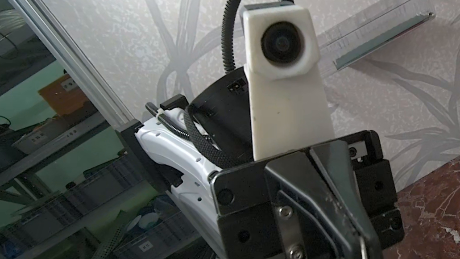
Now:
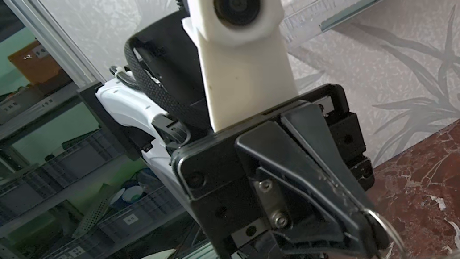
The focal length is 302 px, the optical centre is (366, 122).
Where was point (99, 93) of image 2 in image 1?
[139, 134]
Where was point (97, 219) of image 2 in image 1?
[113, 246]
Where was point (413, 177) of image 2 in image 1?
[427, 208]
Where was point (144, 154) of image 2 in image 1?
[173, 188]
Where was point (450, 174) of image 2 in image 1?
out of view
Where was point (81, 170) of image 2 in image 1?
[100, 198]
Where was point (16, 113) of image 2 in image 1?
[43, 143]
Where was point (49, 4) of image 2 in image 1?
[88, 50]
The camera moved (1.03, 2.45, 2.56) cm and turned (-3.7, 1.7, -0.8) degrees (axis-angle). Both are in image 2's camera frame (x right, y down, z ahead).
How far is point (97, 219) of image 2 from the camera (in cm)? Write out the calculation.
Same point in image 1: (113, 246)
Lens distortion: small, but non-square pixels can throw off triangulation
Estimated depth ≈ 195.6 cm
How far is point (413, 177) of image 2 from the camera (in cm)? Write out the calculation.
Same point in image 1: (427, 208)
Lens distortion: small, but non-square pixels can throw off triangulation
Estimated depth ≈ 64.4 cm
